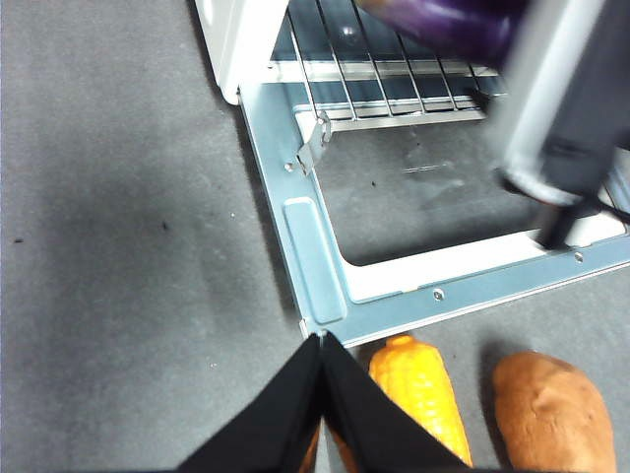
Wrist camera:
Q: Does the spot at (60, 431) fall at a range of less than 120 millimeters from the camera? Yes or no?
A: No.
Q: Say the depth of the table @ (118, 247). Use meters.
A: 0.257 meters.
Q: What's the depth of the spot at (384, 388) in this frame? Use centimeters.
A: 24.4 centimeters.
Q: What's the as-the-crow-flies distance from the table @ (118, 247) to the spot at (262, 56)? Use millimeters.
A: 136 millimeters.
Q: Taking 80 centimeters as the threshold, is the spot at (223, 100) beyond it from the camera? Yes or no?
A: No.
